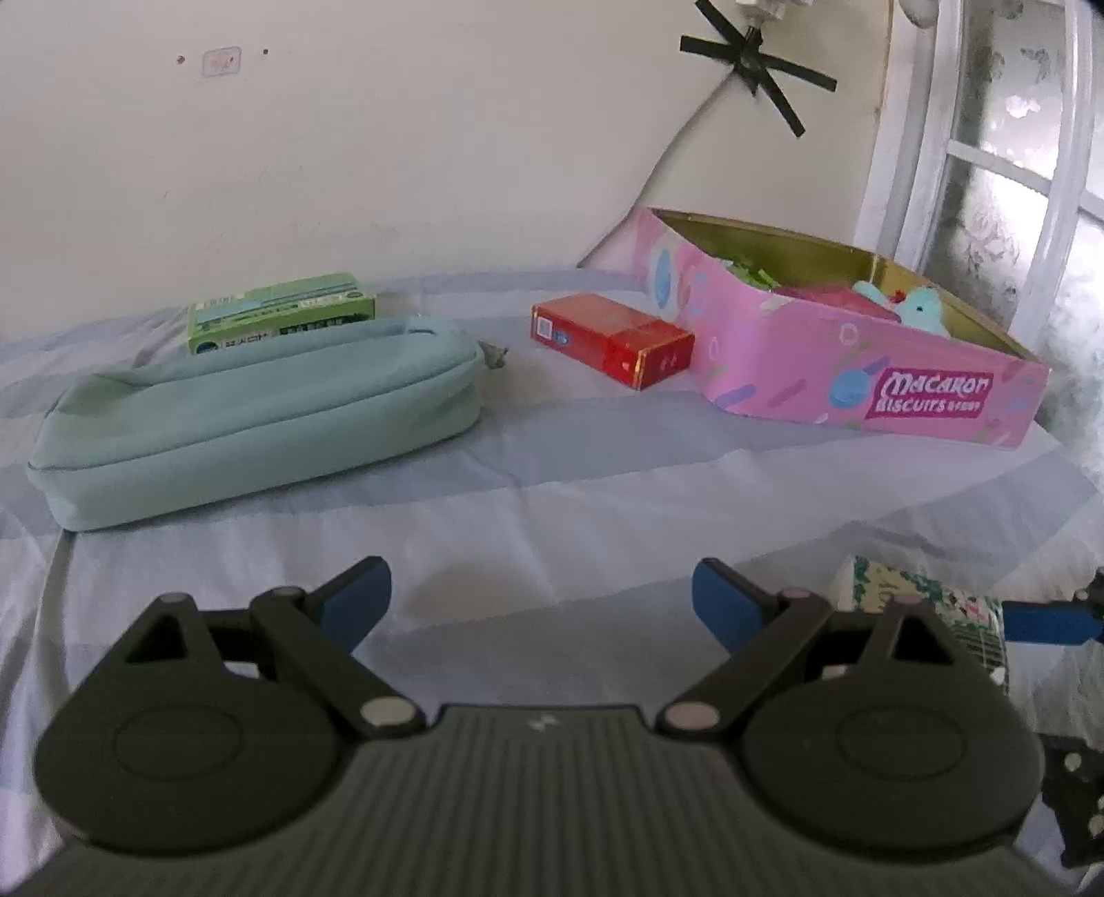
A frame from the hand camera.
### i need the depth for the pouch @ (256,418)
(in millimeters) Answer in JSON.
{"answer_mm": 169}

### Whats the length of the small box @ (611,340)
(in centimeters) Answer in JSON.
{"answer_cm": 10.0}

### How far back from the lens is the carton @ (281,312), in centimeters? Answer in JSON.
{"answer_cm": 27.5}

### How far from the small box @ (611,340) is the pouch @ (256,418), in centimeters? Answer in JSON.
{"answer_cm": 18.5}

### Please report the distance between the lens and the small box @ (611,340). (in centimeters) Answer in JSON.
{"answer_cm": 27.6}

